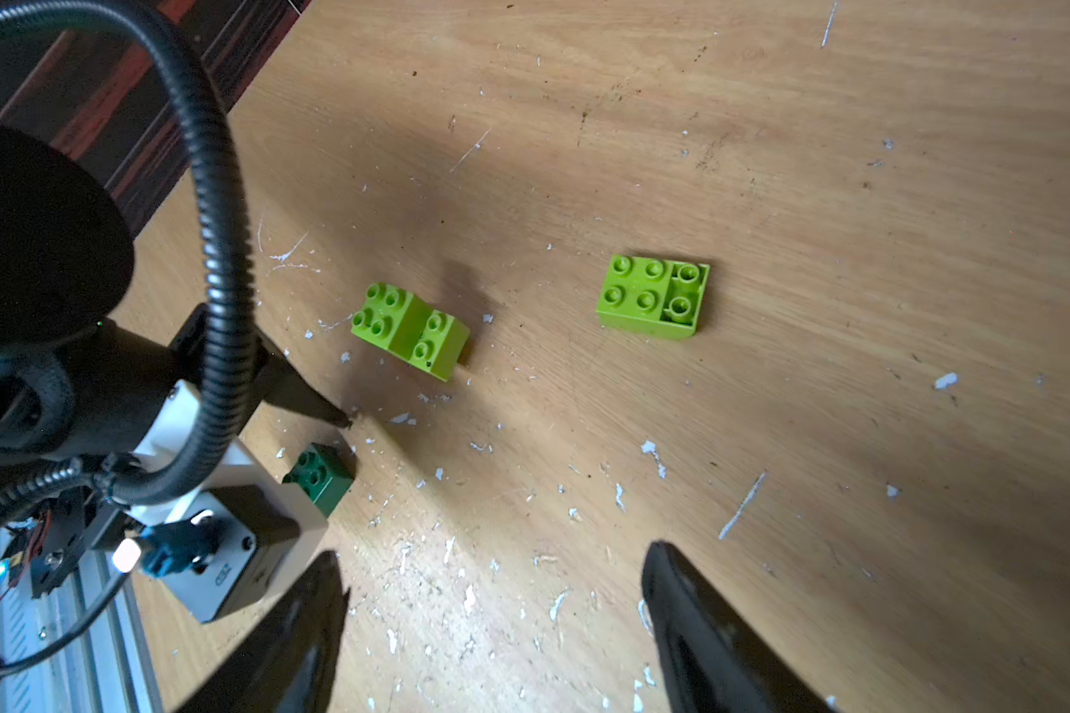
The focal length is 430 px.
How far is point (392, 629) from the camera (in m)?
0.23
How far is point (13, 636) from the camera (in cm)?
37.7
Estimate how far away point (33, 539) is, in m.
0.39
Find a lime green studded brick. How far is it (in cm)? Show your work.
Location: (650, 300)
Edges: (604, 284), (700, 304)
Apparent size = √((700 - 604)² + (304 - 284)²) = 98 px
Physical size ≈ 4.6 cm
Depth = focal length · physical size / apparent size = 430 · 4.6 / 98 = 20.2 cm
